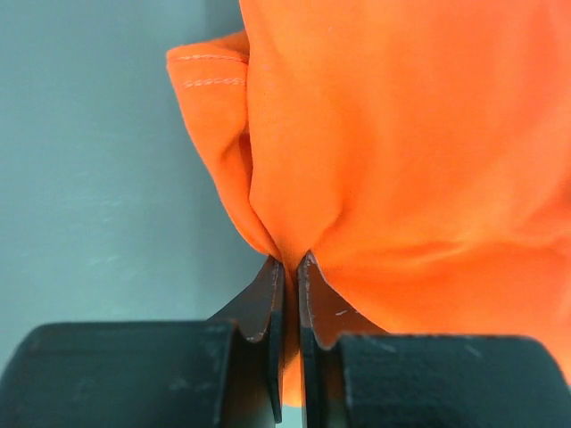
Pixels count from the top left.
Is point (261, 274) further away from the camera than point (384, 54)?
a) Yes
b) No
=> b
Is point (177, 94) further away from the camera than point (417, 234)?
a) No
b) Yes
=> a
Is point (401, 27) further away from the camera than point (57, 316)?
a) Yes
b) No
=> b
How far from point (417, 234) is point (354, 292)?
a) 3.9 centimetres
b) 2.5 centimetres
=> a
